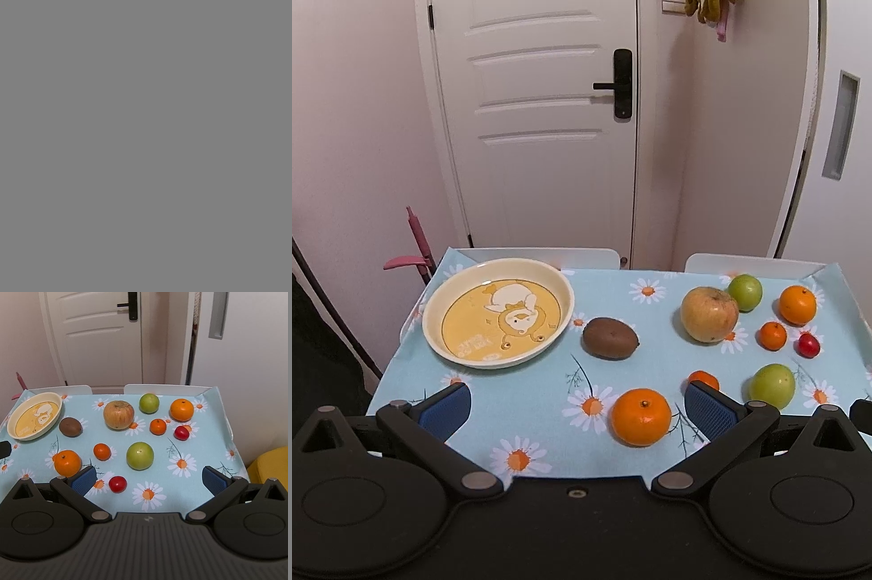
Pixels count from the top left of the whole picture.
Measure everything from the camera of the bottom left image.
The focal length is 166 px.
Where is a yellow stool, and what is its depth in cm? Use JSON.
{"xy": [279, 469], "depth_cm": 63.1}
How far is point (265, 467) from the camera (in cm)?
64.6
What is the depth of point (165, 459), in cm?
34.4
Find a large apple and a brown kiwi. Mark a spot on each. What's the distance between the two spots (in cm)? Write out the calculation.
Large apple: at (118, 414), depth ≈ 35.5 cm
Brown kiwi: at (70, 426), depth ≈ 36.5 cm
Gap across the image ≈ 12.3 cm
Depth gap = 36.5 - 35.5 = 1.0 cm
Total distance = √(gap across the image² + depth gap²) = √(12.3² + 1.0²) = 12.3 cm
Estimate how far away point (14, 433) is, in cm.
37.2
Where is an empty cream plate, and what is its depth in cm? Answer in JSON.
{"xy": [10, 424], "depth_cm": 37.7}
